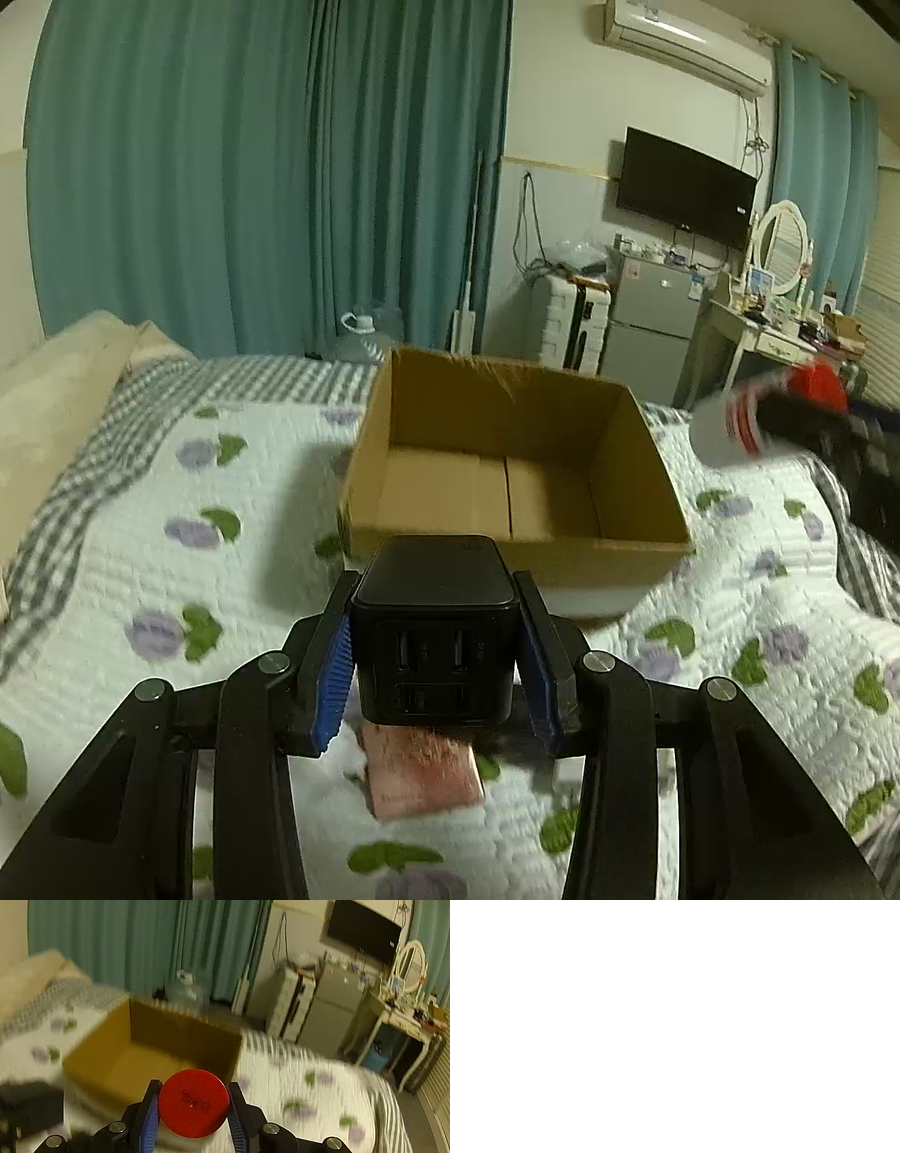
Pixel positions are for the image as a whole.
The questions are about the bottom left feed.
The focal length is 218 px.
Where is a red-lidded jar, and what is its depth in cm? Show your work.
Pixel: (194, 1108)
Edges: (158, 1103), (229, 1103)
Span in the image = 229 - 158 = 71 px
True span ≈ 3.2 cm
Depth = focal length * true span / span in the image = 218 * 3.2 / 71 = 9.8 cm
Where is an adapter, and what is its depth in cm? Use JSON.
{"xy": [26, 1107], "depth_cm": 12.4}
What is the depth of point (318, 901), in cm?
148.6
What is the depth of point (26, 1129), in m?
0.12
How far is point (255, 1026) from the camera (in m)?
2.09
